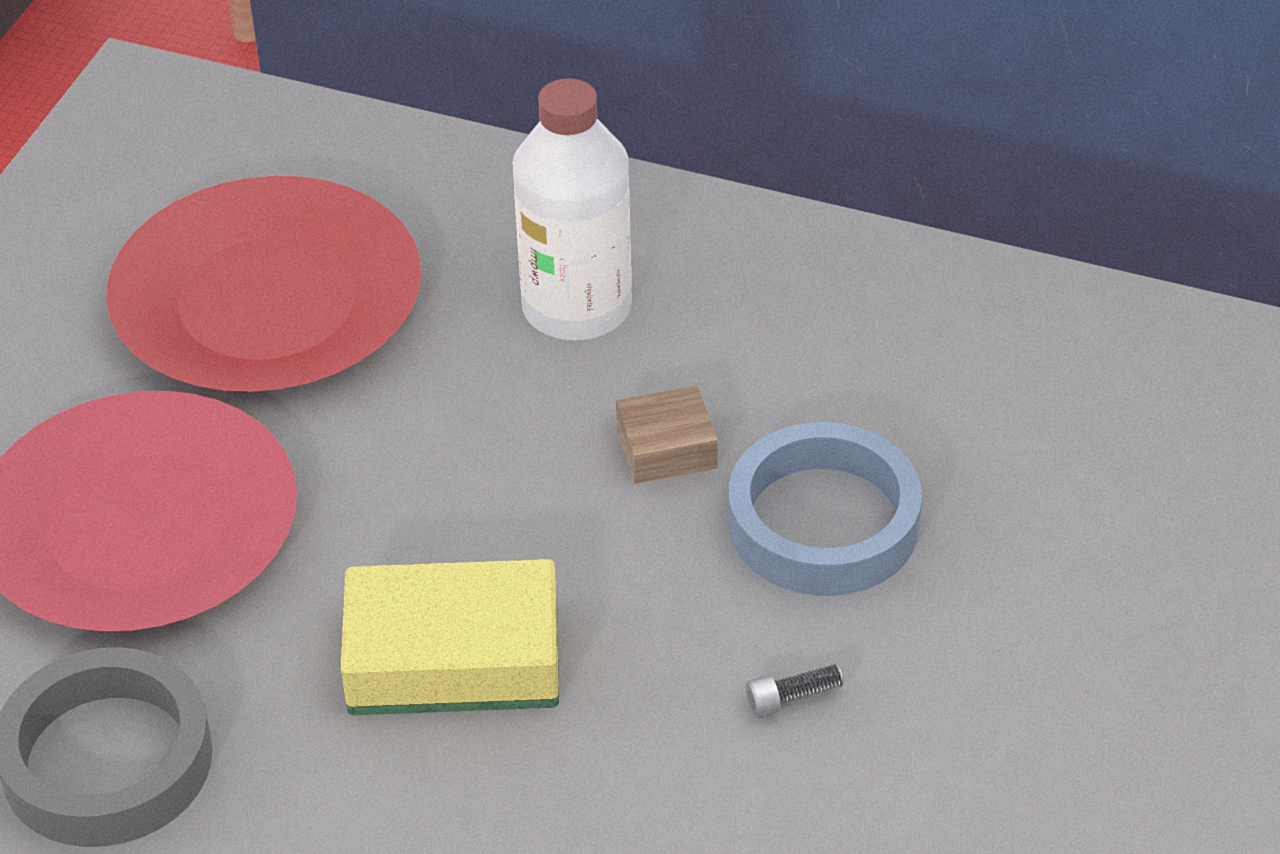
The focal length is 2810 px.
1. Can you tell how far the plate at 263,283 is from the camera, in feet?
5.1 feet
2. i need the depth for the bottle at 573,218
[feet]
4.8 feet
3. Estimate how far from the lens the bolt at 789,688 is. [feet]
4.4 feet
